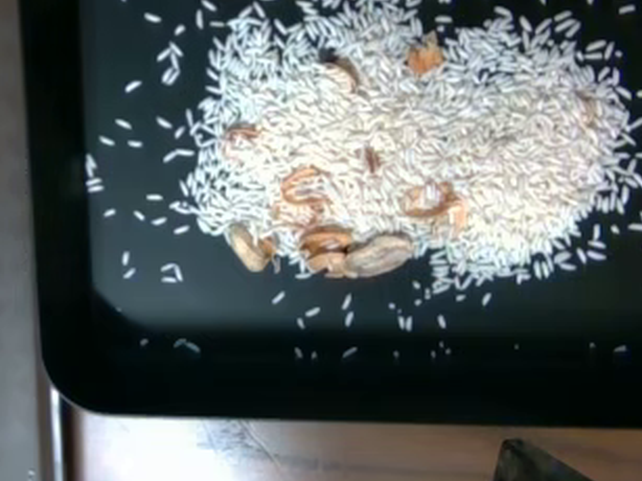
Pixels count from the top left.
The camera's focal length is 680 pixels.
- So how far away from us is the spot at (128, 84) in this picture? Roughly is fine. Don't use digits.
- Twenty-six centimetres
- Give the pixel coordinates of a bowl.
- No bowl in view
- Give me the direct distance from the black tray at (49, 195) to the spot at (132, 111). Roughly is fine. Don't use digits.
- Five centimetres
